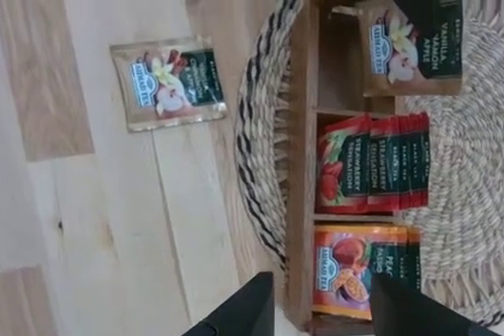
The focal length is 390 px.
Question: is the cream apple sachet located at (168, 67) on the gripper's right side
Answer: nope

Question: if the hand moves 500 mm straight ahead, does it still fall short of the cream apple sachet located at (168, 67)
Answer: nope

